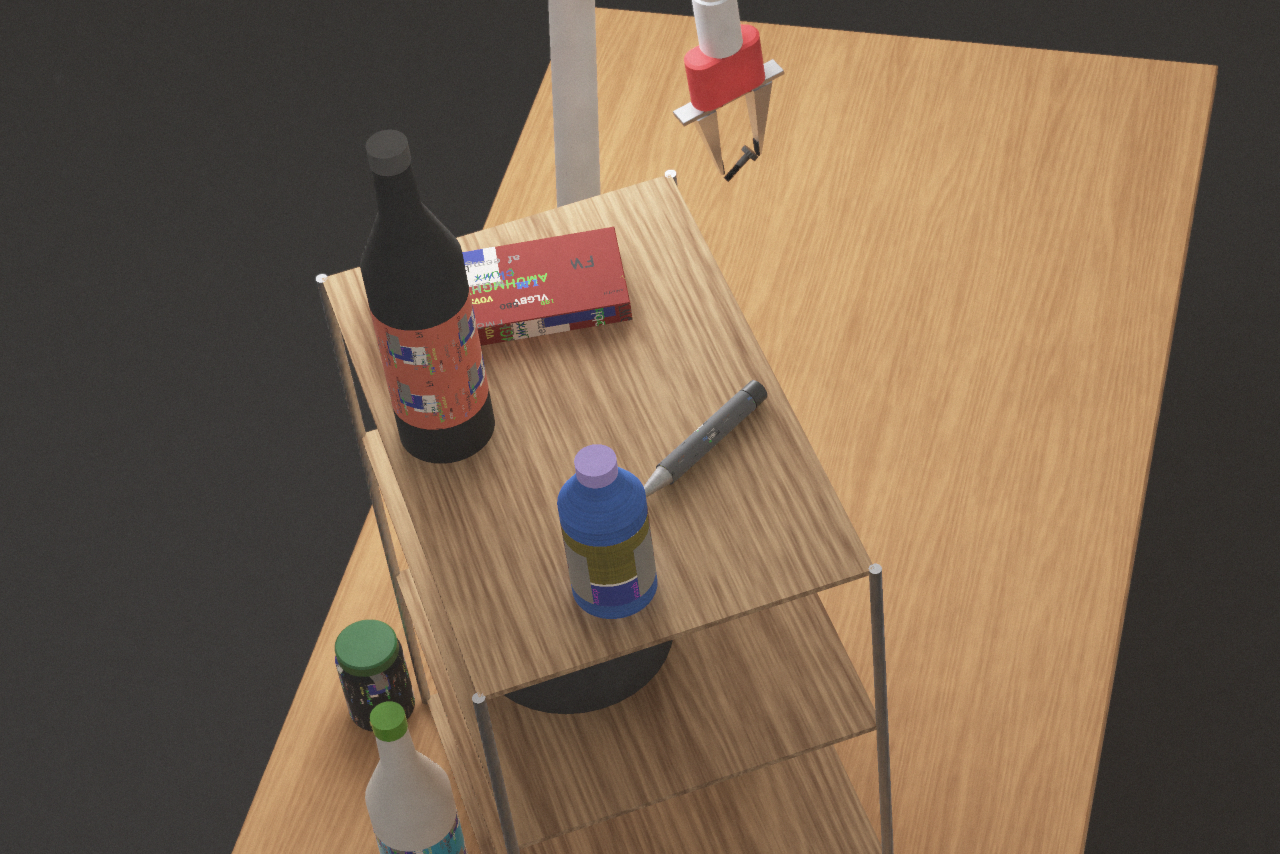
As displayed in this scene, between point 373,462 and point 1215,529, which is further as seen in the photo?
point 1215,529

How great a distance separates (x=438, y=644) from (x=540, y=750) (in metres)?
0.142

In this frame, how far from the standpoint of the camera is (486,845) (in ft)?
8.644

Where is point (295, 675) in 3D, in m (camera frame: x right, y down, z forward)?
(-0.468, 0.337, 3.798)

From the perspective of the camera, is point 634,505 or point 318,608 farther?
point 318,608

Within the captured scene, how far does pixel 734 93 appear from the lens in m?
2.805

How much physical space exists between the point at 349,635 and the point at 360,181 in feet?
6.102

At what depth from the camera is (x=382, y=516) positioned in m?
2.544

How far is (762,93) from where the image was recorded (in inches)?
111.63

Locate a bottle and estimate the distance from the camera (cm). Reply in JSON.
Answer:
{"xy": [409, 793], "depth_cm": 242.4}

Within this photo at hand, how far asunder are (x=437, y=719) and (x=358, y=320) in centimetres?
58.8

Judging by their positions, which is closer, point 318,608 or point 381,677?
point 381,677

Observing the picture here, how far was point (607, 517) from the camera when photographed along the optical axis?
1.979 metres

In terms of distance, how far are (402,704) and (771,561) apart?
2.432 feet

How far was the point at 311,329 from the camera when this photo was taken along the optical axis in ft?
13.893

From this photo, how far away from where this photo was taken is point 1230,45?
176.09 inches

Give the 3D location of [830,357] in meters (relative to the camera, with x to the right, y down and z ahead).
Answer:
(0.206, -0.075, 3.019)

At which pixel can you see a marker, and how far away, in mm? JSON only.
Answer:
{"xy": [706, 436], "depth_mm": 2143}

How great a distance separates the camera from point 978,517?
2.853 m
